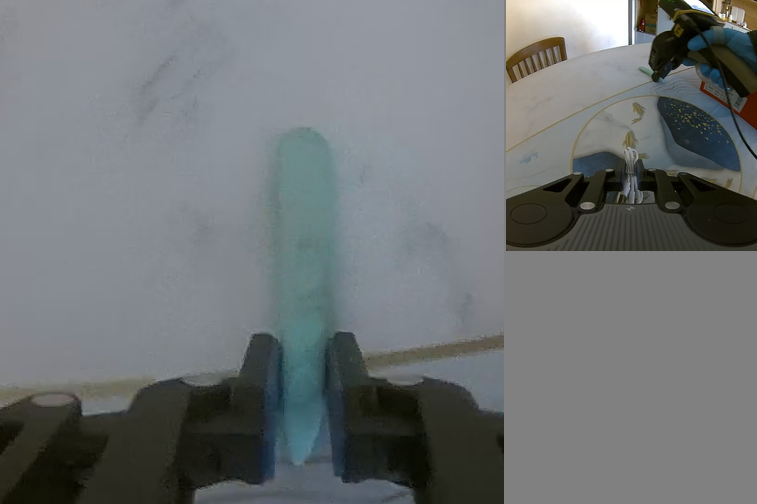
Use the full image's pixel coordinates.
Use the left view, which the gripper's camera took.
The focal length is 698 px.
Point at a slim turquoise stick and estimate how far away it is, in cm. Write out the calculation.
Location: (304, 261)
Edge pixels: (276, 295), (333, 295)
Apparent span = 333 - 276 = 57 px
True span ~ 1.4 cm
Depth = focal length * true span / apparent span = 698 * 1.4 / 57 = 17.1 cm
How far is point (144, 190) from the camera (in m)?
0.192
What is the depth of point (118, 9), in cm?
22.9
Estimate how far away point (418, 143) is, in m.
0.204
